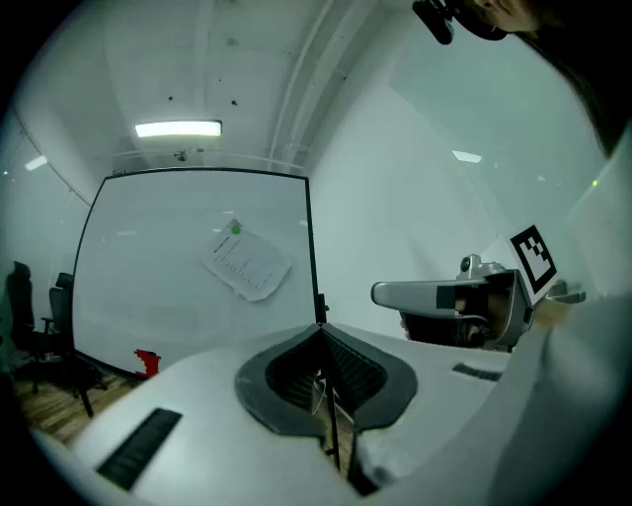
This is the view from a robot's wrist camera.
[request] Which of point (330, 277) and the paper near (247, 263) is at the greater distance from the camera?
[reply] Point (330, 277).
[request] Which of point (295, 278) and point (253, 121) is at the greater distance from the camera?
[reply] Point (253, 121).
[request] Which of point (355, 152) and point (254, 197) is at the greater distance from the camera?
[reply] Point (355, 152).
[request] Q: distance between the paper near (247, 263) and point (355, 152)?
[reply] Approx. 1259 millimetres.
